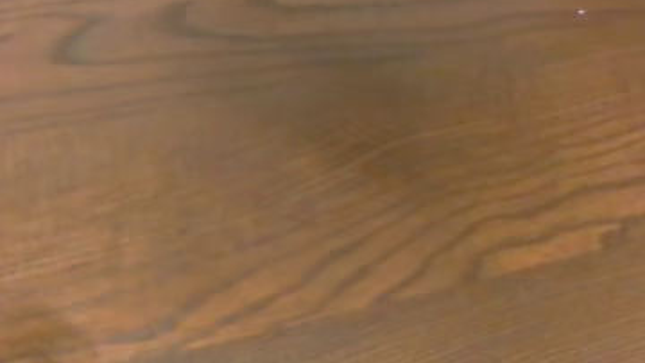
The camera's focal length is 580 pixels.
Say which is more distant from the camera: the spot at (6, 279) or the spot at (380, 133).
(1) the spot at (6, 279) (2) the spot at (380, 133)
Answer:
(2)
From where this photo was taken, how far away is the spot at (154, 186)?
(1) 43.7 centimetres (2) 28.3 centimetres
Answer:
(1)
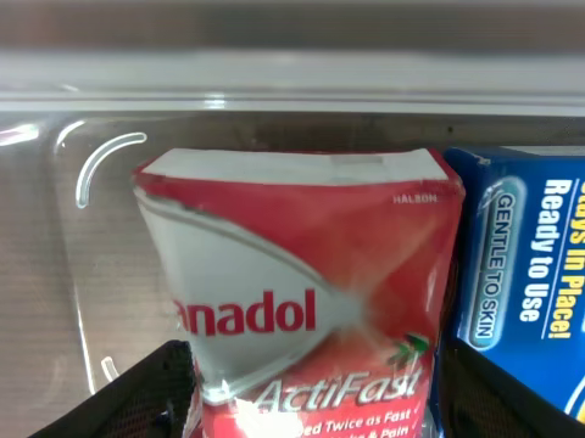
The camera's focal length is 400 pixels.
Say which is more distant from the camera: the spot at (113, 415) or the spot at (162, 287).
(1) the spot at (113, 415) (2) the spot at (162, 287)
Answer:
(2)
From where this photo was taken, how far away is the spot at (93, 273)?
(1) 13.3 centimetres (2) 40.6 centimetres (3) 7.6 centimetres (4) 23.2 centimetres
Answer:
(1)
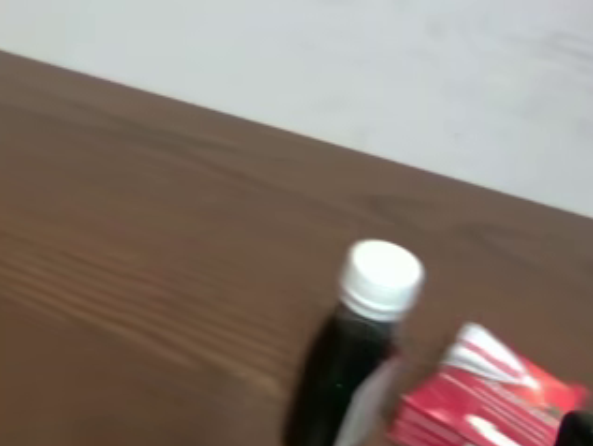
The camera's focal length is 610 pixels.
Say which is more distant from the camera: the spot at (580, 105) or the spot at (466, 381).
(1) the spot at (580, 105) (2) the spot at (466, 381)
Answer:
(1)
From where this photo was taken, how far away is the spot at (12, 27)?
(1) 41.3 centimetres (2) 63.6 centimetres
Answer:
(2)
